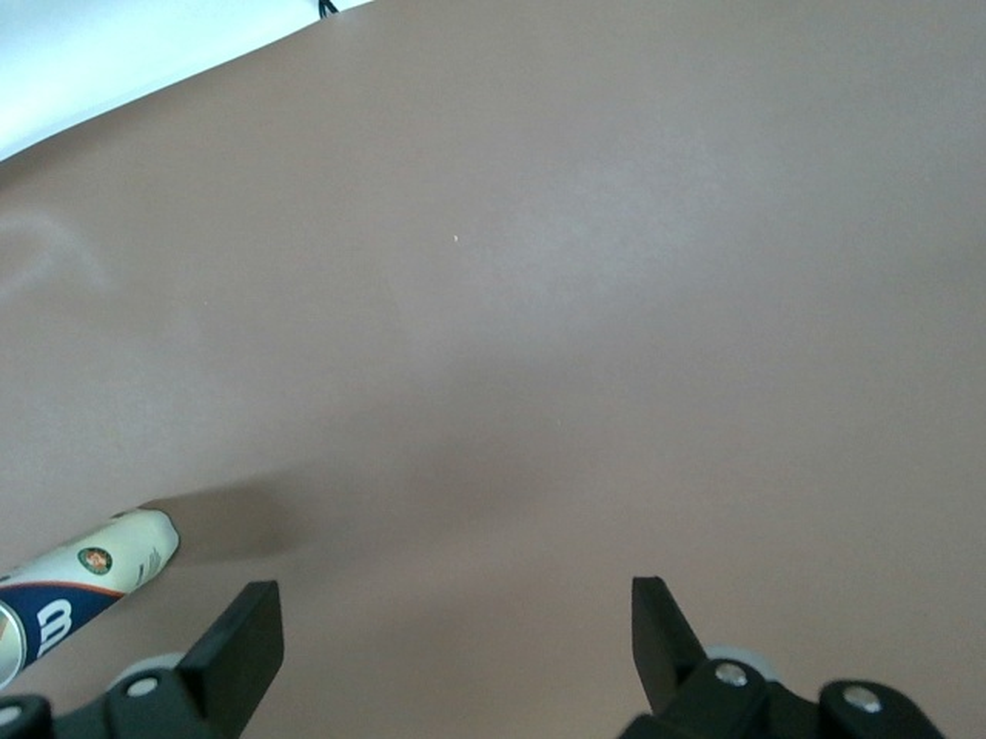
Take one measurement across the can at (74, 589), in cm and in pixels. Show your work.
Actual size ≈ 6.6 cm
Edge pixels: (47, 553), (94, 616)
Size in pixels = sqrt((94 - 47)^2 + (616 - 553)^2) = 79 px
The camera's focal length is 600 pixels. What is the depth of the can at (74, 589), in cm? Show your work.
Depth = focal length * actual size / size in pixels = 600 * 6.6 / 79 = 50.1 cm
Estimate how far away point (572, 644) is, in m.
0.627
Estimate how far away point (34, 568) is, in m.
0.475
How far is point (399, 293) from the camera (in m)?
0.597
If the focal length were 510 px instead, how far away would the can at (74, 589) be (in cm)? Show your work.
Depth = focal length * actual size / size in pixels = 510 * 6.6 / 79 = 42.6 cm
